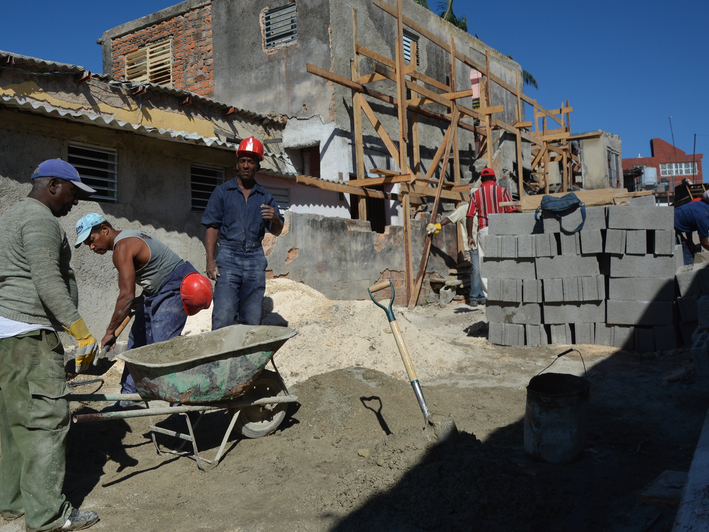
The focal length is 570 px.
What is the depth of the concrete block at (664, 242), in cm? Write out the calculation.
Opposite edges: (664, 229), (664, 255)
Real size ≈ 28.2 cm
Size in pixels = 255 − 229 = 26 px
Distance from the camera = focal length × real size / size in pixels = 570 × 28.2 / 26 = 618.2 cm
